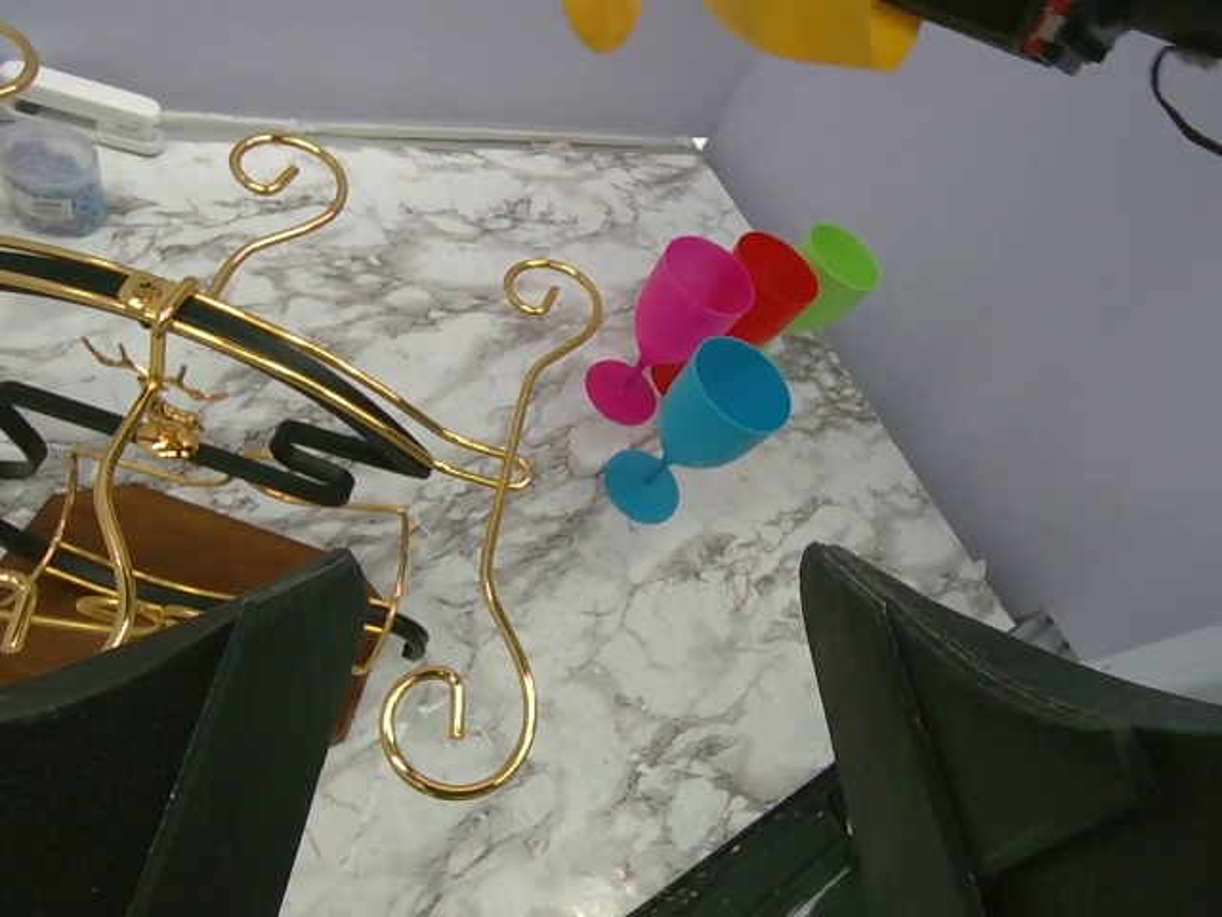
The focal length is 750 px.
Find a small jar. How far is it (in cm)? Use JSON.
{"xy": [48, 161], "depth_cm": 51.9}
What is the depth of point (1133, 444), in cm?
71.6
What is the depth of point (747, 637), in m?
0.641
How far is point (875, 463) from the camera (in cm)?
83.9
